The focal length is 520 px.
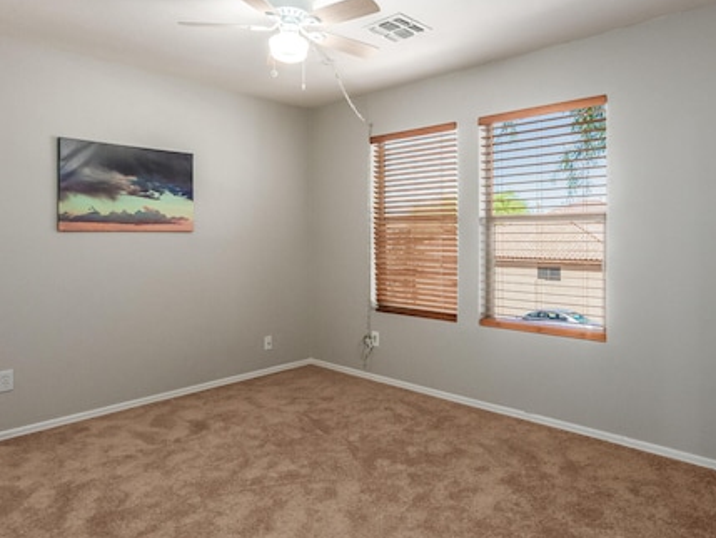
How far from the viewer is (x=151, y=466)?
290 cm

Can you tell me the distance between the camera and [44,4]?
2.69 meters

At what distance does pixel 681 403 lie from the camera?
9.68 feet

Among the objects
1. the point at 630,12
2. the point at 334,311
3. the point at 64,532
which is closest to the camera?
the point at 64,532

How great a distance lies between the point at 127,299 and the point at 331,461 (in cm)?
196

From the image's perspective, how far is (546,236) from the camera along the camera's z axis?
3477 millimetres

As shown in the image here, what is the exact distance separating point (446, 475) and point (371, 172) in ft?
8.50

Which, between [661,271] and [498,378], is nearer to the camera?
[661,271]

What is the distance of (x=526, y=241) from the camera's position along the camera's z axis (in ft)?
11.8

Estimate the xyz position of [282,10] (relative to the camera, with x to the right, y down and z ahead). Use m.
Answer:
(-0.36, -1.24, 2.43)

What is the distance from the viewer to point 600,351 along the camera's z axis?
325cm

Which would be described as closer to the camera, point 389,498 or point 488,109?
point 389,498

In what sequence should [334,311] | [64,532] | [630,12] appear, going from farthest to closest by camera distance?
[334,311] → [630,12] → [64,532]

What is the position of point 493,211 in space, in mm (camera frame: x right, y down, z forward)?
(981, -422, 3761)

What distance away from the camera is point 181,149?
159 inches

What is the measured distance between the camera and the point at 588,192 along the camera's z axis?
129 inches

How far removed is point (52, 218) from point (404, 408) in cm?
273

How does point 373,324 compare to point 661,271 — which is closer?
point 661,271

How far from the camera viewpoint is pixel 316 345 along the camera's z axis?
5.13m

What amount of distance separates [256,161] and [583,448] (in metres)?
3.33

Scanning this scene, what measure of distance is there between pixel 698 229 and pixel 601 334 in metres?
0.83

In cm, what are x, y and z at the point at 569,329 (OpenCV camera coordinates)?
(136, 39, 338)

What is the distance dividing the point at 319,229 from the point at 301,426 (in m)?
2.07
